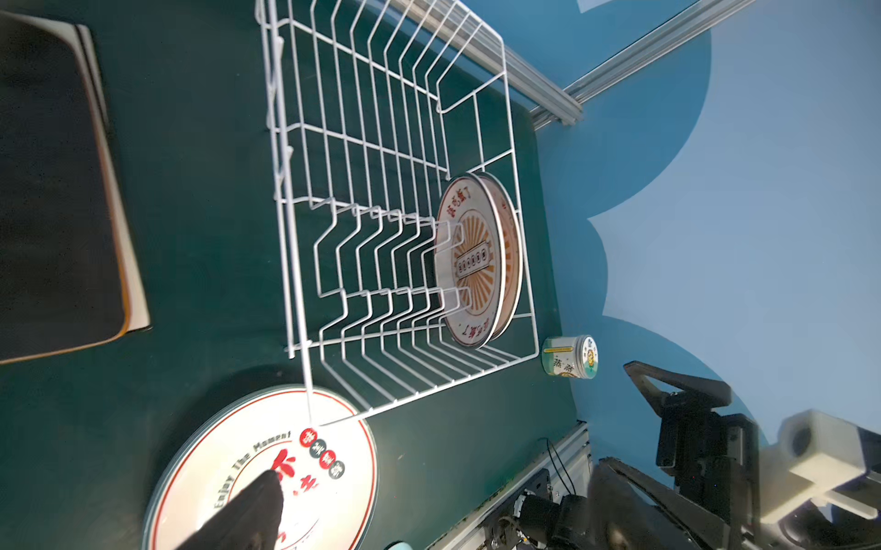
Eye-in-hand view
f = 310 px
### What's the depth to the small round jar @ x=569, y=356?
Estimated at 62.6 centimetres.

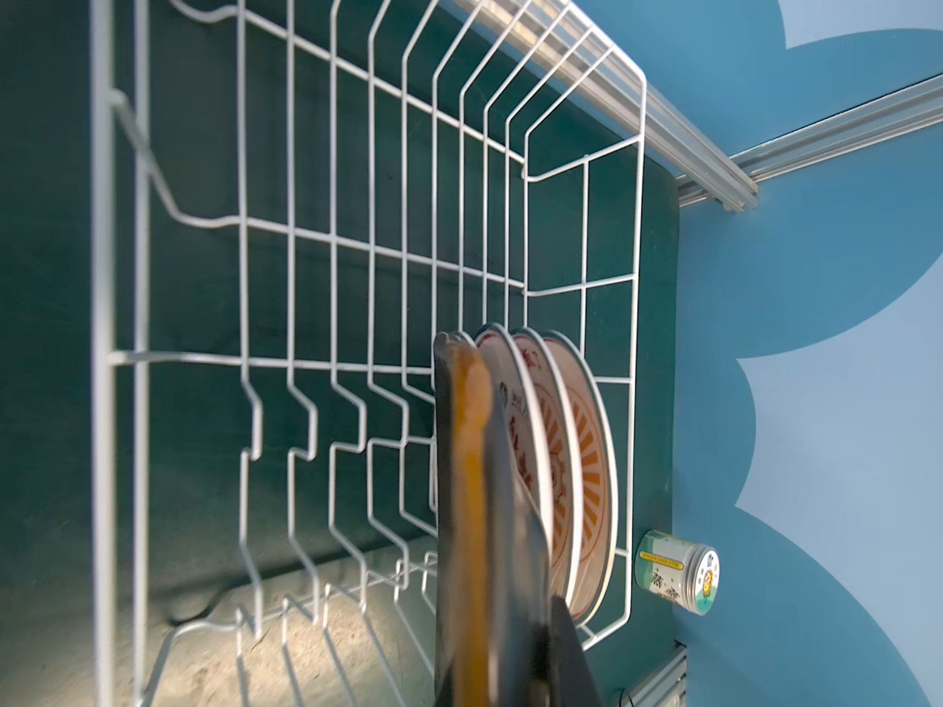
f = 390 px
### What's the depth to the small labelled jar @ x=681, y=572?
Estimated at 52.4 centimetres.

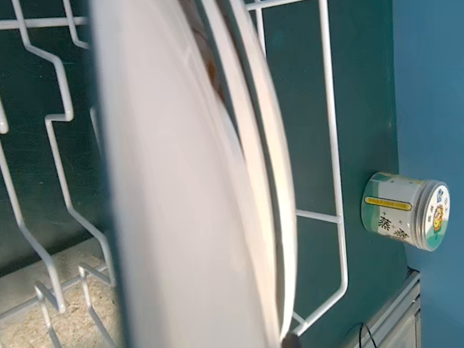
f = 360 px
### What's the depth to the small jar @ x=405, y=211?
Estimated at 45.0 centimetres.

